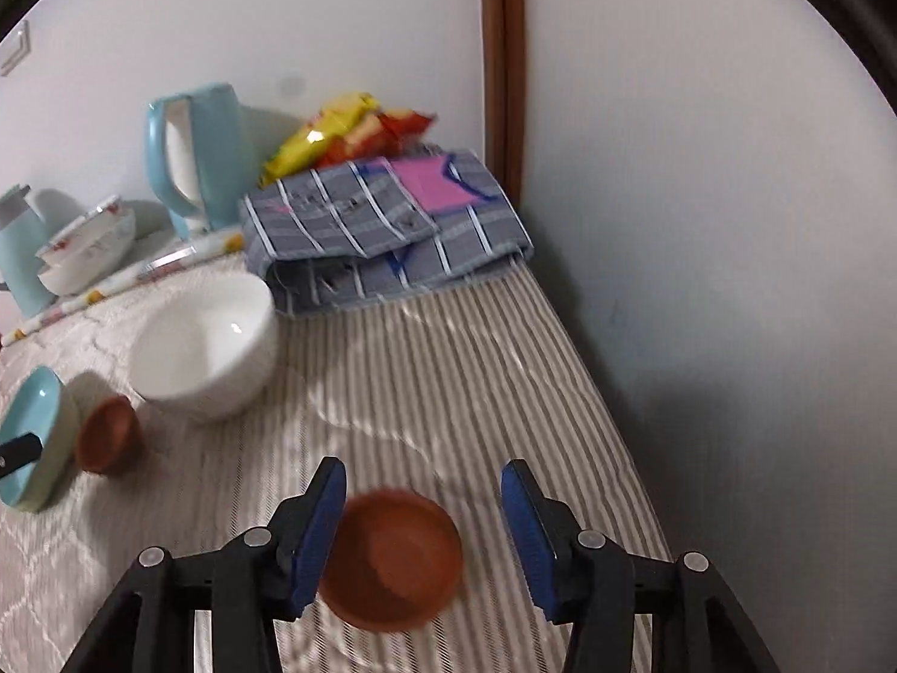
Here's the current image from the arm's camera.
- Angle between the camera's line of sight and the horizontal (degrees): 46
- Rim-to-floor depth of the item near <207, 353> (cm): 5
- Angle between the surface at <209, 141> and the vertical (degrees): 11
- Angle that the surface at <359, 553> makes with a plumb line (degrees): 71
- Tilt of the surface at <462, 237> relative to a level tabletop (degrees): 31
